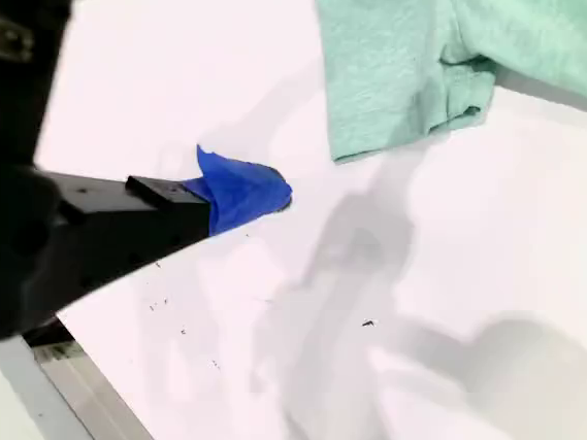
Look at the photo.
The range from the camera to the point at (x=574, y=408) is 0.11 meters.
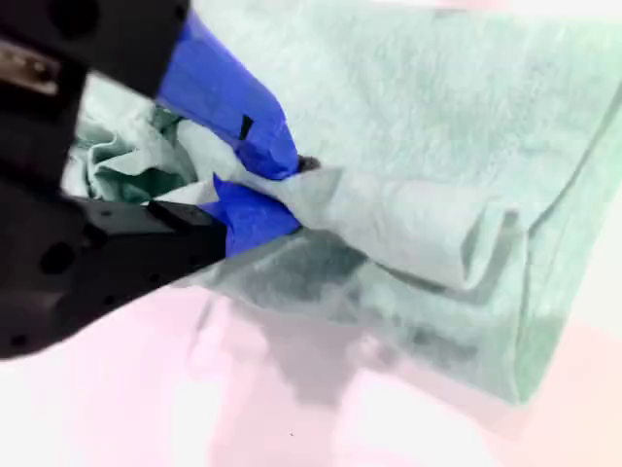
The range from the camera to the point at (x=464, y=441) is 0.09 meters.
